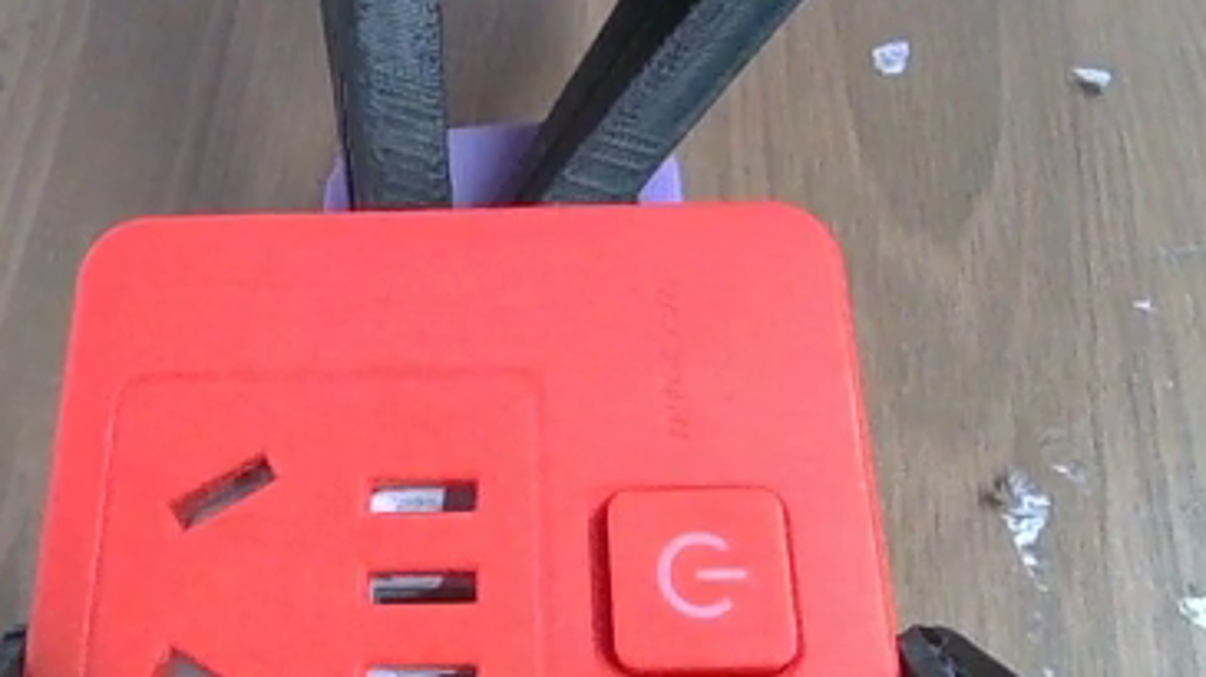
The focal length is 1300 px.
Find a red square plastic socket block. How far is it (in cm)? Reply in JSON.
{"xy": [464, 662], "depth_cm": 8.4}
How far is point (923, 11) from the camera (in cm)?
22.1
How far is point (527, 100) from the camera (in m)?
0.222
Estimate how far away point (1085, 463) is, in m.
0.180
